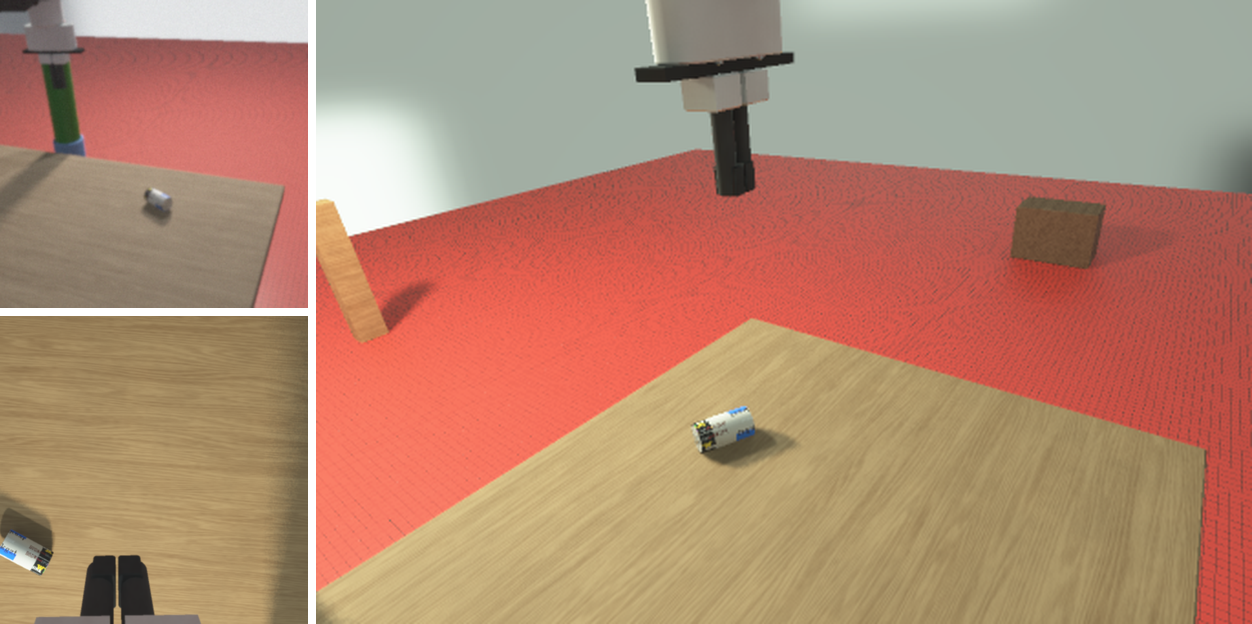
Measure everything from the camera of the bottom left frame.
Prompt: how far from the battery at x=26, y=553 are the gripper tips right now
Options: 13 inches | 7 inches | 4 inches
Response: 13 inches

